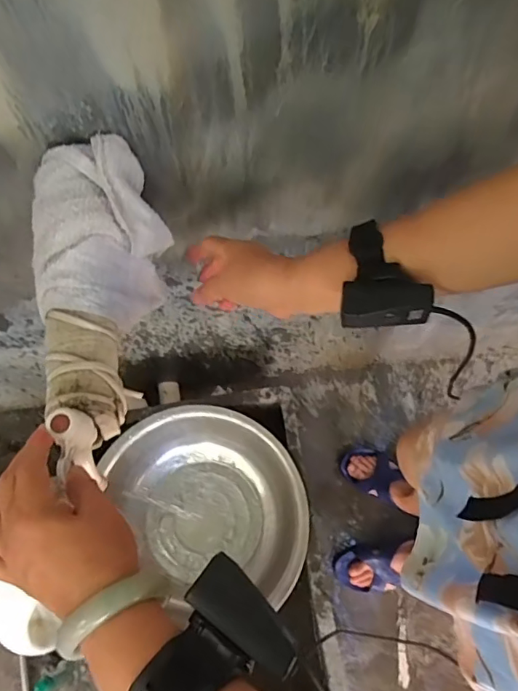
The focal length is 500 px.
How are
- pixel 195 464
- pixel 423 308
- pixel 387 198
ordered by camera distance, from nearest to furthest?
pixel 423 308 < pixel 387 198 < pixel 195 464

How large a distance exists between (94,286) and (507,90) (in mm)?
453

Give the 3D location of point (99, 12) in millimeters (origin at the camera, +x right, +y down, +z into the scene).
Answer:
(-121, -252, 374)

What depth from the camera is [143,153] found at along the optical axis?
51.8 centimetres

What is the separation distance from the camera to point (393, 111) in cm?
52.5

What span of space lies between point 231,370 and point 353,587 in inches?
24.10

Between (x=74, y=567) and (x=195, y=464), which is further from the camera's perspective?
(x=195, y=464)

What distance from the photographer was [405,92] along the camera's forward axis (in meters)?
0.500

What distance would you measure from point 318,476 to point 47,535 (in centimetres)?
105.7

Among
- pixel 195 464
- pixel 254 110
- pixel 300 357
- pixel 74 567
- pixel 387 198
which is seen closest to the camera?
pixel 74 567

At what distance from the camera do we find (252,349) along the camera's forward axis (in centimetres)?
113.1

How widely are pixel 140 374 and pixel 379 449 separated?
66.1 cm

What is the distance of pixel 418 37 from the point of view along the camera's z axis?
43.5cm

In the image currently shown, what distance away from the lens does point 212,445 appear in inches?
41.51

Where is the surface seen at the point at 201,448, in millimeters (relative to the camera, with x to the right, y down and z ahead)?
(-121, 217, 1054)

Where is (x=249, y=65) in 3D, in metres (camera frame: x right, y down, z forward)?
(-0.008, -0.245, 0.434)

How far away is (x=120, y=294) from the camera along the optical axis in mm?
479

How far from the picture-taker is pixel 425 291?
1.280ft

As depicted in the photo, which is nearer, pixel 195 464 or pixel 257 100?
pixel 257 100

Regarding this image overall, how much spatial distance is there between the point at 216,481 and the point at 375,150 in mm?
729

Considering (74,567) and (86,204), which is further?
(86,204)

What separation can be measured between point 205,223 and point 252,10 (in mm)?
284

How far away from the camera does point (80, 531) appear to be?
1.020 feet
